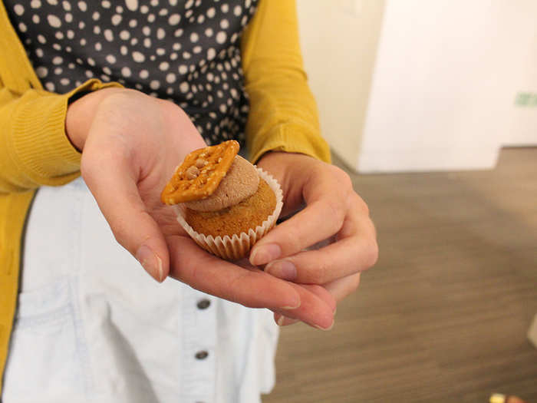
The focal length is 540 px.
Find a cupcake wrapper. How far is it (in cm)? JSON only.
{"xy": [242, 239], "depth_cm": 22.8}
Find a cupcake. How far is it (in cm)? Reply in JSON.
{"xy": [224, 200], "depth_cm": 21.8}
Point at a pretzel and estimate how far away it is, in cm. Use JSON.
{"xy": [199, 173], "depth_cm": 21.0}
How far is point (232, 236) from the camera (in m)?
0.23
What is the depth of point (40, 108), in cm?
21.9
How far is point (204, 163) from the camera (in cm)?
21.5
